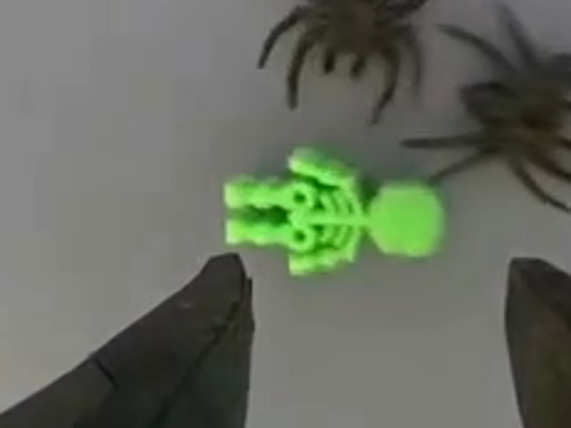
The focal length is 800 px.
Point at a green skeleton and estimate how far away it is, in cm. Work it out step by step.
Pixel: (329, 216)
Opposite edges: (226, 212), (446, 212)
Size in the image = 446 - 226 = 220 px
True size ≈ 3.7 cm
Depth = focal length * true size / size in the image = 800 * 3.7 / 220 = 13.5 cm
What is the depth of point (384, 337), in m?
0.140
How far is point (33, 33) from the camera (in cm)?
13.9
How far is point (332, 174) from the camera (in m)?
0.128
